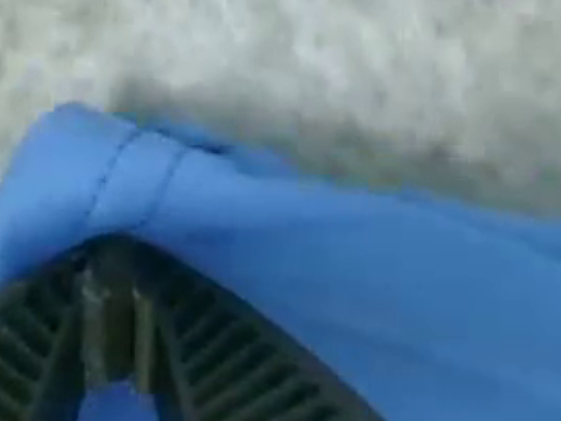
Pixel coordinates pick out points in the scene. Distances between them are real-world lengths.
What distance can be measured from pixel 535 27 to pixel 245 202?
0.05 meters

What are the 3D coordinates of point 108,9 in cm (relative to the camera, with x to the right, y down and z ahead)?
(-2.3, -2.6, 12.0)

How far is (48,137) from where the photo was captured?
0.405 feet

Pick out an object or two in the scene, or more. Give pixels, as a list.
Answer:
- blue shirt [439,320]

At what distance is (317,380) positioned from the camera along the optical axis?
0.343ft

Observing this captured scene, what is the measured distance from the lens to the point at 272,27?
12.4cm

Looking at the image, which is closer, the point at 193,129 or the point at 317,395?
the point at 317,395

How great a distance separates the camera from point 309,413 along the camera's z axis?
0.328ft

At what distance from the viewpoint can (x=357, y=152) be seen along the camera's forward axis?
134 millimetres

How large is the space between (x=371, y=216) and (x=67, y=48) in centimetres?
4.7

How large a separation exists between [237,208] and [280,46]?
0.02 metres

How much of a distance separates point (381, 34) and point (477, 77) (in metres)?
0.01

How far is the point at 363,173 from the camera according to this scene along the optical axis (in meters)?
0.13

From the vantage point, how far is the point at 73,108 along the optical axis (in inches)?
4.90

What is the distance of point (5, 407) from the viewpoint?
0.10 m

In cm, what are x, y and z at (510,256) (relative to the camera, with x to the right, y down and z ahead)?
(3.1, 0.6, 13.3)

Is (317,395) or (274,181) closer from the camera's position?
(317,395)
